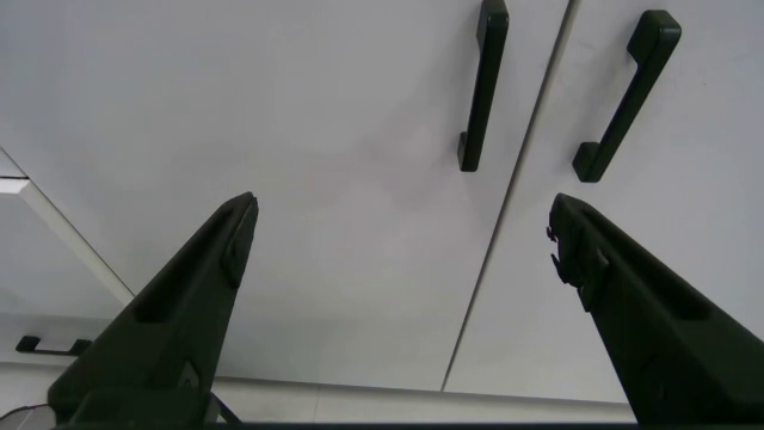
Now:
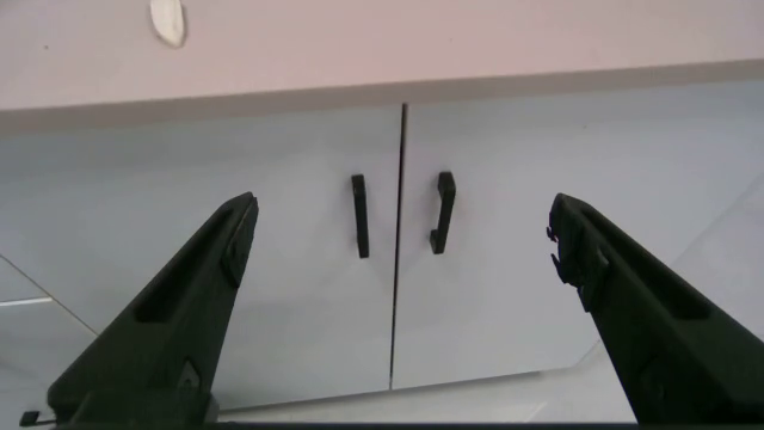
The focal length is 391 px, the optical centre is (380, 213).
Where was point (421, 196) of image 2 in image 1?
[593, 61]
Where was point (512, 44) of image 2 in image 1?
out of view
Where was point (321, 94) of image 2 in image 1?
out of view
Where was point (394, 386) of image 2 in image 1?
[447, 388]
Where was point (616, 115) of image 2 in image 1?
out of view
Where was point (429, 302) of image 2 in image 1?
[534, 272]
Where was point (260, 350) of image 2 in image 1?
[292, 306]
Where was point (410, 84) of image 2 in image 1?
out of view
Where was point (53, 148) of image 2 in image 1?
out of view
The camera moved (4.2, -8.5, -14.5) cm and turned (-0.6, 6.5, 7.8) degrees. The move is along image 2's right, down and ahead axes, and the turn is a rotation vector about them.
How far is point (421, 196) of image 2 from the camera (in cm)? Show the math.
Same point in image 1: (593, 61)
Lens distortion: small
With the camera's turn undone = (593, 61) rotated by (0.6, -6.5, -7.8) degrees = (518, 41)
Disparity in y = 41 - 196 = -155 px
Pixels from centre = 41 - 213 = -172 px
Depth = (focal length * move down - pixels from centre * move ahead) / disparity = (391 * (-8.5) - (-172) * (-14.5)) / (-155) = (-3323.5 - 2494) / (-155) = -5817.5 / (-155) = 37.5 cm
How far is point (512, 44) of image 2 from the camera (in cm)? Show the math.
Same point in image 1: out of view, so can't triangulate
Depth by eye: about 30.1 cm
